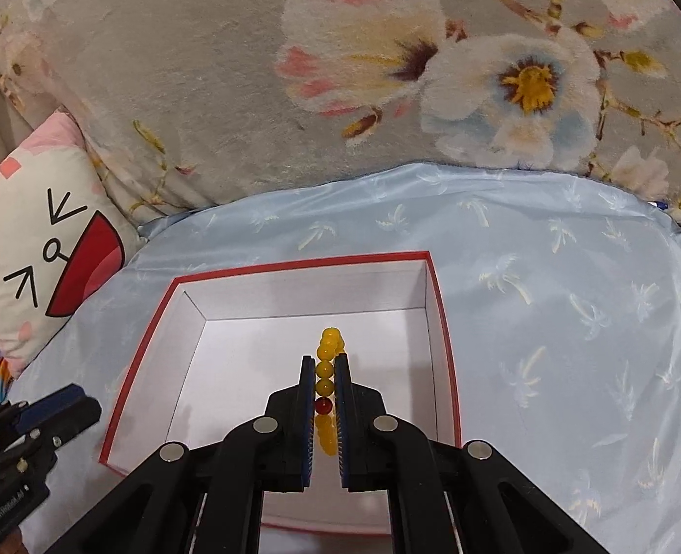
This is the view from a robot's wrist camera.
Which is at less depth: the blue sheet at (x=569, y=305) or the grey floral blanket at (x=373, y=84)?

The blue sheet

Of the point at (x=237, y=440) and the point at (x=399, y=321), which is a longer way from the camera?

The point at (x=399, y=321)

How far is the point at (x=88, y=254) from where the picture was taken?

365 mm

